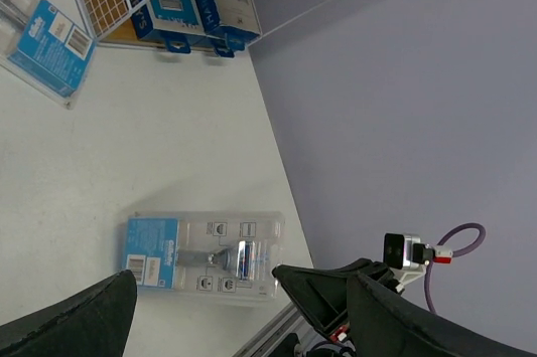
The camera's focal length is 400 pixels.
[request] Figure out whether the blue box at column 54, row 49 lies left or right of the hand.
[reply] Left
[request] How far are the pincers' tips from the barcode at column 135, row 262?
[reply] ~35 centimeters
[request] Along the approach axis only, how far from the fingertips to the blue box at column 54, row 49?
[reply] ~34 centimeters
